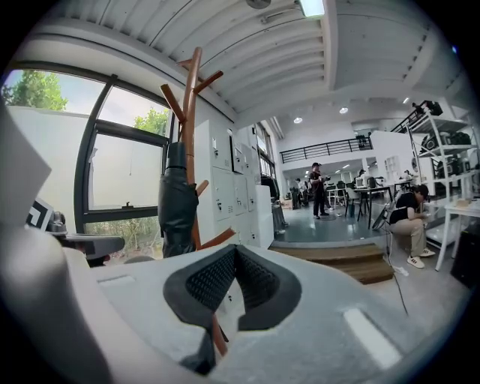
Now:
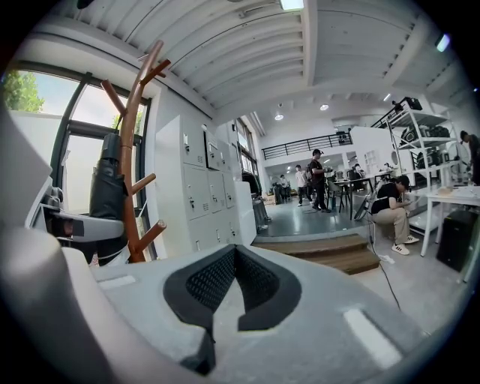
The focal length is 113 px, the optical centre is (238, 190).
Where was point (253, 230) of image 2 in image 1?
[270, 234]
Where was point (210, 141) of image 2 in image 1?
[235, 145]
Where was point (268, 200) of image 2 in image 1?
[285, 205]
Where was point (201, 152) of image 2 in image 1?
[227, 156]
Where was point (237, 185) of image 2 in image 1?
[258, 189]
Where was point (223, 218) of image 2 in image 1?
[245, 221]
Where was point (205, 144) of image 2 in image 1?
[231, 148]
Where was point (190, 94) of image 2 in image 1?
[214, 98]
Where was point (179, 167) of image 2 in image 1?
[209, 170]
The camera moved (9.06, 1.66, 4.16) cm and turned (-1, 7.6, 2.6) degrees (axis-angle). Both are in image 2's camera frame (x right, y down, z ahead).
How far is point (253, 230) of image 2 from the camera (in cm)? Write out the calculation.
In image 1: (270, 234)
Lens distortion: small
Corrected for the turn = (270, 234) rotated by (1, -7.6, -2.6) degrees = (256, 229)
Shift in x = 256 − 253 = 3 px, too small to triangulate
Depth ≈ 185.5 cm
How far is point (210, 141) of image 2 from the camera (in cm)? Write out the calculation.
In image 1: (235, 145)
Lens distortion: small
Corrected for the turn = (235, 145) rotated by (1, -7.6, -2.6) degrees = (218, 143)
Shift in x = 218 − 210 = 8 px, too small to triangulate
Depth ≈ 115.7 cm
